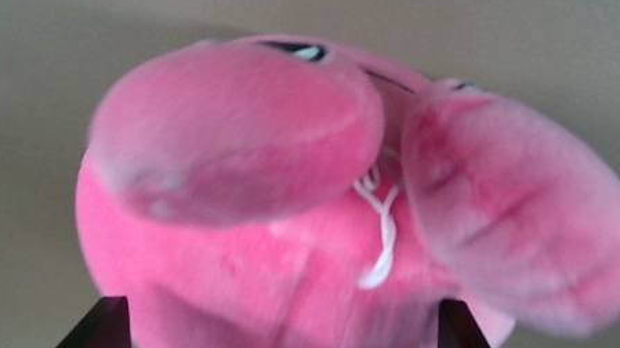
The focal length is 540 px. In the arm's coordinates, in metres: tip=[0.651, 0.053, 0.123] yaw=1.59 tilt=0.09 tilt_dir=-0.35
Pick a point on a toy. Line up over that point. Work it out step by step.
Toy: pixel (289, 194)
Spot straight below the gripper: (290, 314)
Error right in the picture ≈ 0.006 m
Error up in the picture ≈ 0.059 m
Picture right, in the arm's axes = (cos(yaw), sin(yaw)) = (cos(1.59), sin(1.59)) = (-0.019, 1.000)
Picture up, in the arm's axes = (-sin(yaw), cos(yaw)) = (-1.000, -0.019)
Move = error right × picture right + error up × picture up = 0.006 × (-0.019, 1.000) + 0.059 × (-1.000, -0.019) = (-0.059, 0.005) m
Target = tip + move = (0.651, 0.053) + (-0.059, 0.005) = (0.592, 0.058) m
Distance to move = √((-0.059)² + 0.005²) = 0.059 m
Lined up to begin with (within 0.02 m)? 0.059 ≥ 0.02, so no
